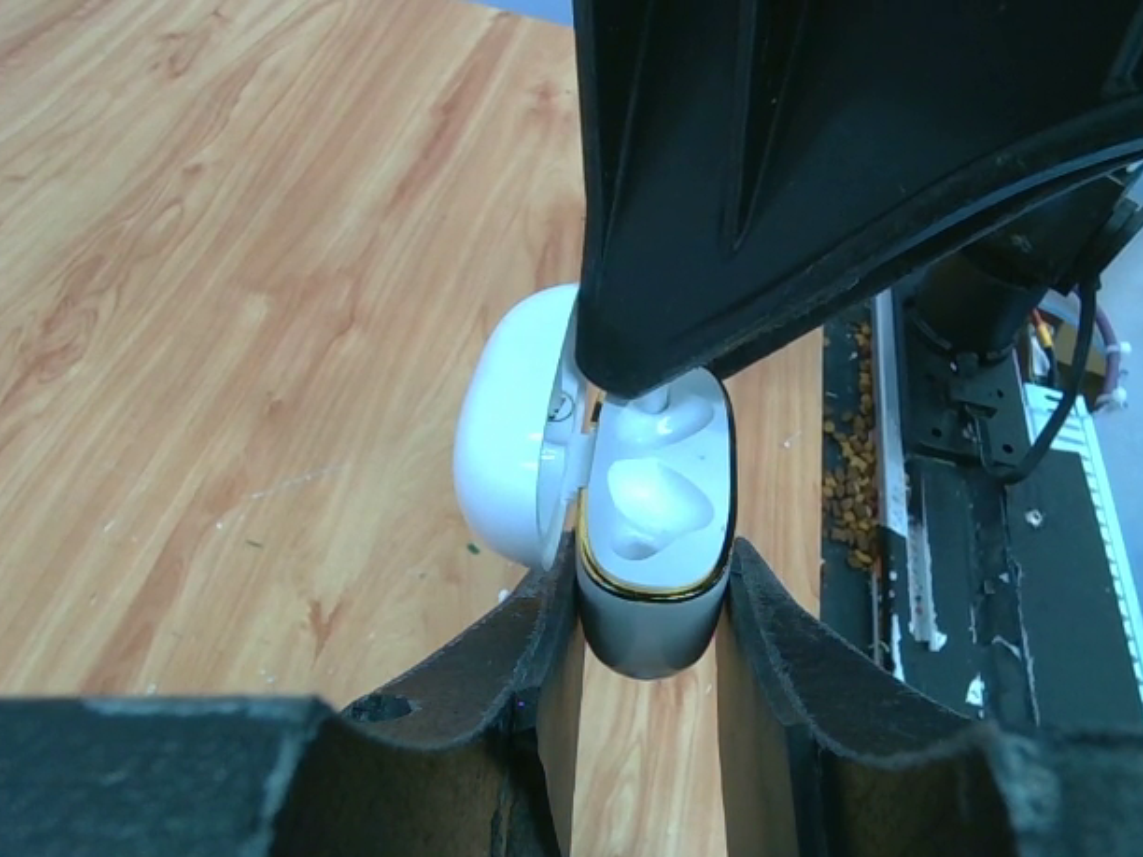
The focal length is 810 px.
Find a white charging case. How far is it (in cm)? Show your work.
Location: (650, 467)
Endpoints: (467, 396), (727, 562)
Apparent size = √((727 − 467)² + (562 − 396)²) = 308 px
Real size ≈ 4.1 cm
Distance = focal length × real size / apparent size = 810 × 4.1 / 308 = 10.8 cm
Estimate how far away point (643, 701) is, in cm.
32.1
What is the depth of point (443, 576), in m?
0.34
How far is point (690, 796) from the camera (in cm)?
30.3
